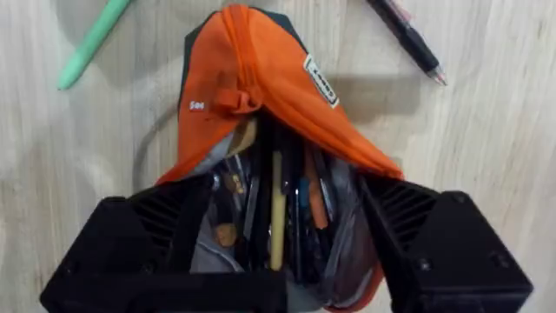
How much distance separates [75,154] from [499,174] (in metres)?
0.351

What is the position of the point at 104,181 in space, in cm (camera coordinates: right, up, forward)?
(-14.9, -2.5, 26.7)

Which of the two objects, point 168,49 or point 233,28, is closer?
point 233,28

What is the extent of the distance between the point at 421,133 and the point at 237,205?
0.512 feet

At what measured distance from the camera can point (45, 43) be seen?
24.1cm

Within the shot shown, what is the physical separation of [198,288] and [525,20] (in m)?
0.284

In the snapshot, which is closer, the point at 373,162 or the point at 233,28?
the point at 373,162

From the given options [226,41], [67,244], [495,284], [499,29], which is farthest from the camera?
[67,244]

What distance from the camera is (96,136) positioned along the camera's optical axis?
10.17 inches

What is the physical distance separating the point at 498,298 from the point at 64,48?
30.1cm

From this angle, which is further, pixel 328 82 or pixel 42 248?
pixel 42 248

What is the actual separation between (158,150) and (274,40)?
132 millimetres

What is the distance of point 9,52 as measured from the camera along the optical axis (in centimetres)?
24.4

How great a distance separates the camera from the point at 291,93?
183 mm

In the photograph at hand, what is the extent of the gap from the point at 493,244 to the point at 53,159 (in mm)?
306

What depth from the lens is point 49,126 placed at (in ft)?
0.842

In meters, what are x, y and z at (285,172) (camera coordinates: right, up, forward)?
(0.003, -0.015, 0.228)

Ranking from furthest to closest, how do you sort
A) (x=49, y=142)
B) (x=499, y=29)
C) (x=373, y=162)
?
(x=49, y=142), (x=499, y=29), (x=373, y=162)

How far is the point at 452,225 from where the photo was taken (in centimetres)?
12.3

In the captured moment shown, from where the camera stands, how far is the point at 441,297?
100 mm

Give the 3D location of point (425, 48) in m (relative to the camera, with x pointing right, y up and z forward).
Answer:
(0.105, 0.076, 0.232)

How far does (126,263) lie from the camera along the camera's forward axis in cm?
11.0

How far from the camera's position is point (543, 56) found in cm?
24.1
